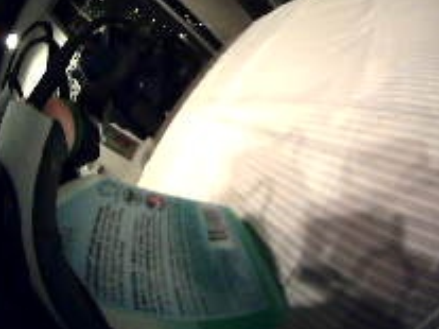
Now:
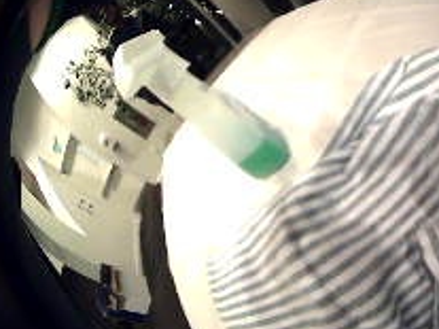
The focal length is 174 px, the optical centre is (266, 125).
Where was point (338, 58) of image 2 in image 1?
[368, 55]
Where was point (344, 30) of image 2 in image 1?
[359, 16]
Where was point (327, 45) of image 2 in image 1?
[338, 37]
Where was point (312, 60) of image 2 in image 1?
[316, 62]
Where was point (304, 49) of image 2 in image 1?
[298, 49]
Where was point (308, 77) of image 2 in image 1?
[315, 95]
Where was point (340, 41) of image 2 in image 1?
[359, 29]
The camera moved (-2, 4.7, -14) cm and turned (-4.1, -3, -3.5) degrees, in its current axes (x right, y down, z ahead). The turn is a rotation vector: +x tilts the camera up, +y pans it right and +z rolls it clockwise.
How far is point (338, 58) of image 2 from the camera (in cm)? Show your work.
In image 1: (368, 55)
Lens distortion: too large to triangulate
Estimated depth ~ 25.4 cm
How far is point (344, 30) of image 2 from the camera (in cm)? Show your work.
In image 1: (359, 16)
Lens distortion: too large to triangulate
Estimated depth ~ 30.3 cm
